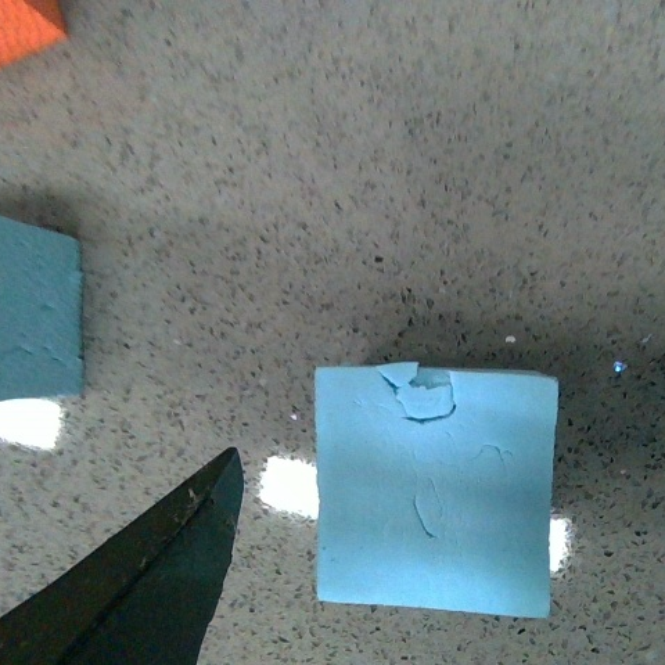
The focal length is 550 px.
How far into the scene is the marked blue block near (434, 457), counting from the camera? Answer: That's 13.2 centimetres.
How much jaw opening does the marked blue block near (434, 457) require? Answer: 5.5 centimetres wide.
